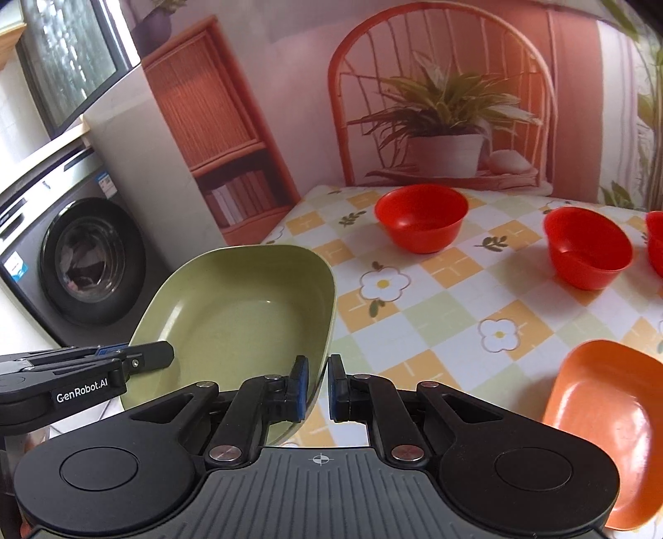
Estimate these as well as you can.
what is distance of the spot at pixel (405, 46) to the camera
It's about 36.6 centimetres away.
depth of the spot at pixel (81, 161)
About 87.8 centimetres.
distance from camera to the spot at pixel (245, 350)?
That's 18.5 centimetres.
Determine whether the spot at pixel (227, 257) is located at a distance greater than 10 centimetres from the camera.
Yes.
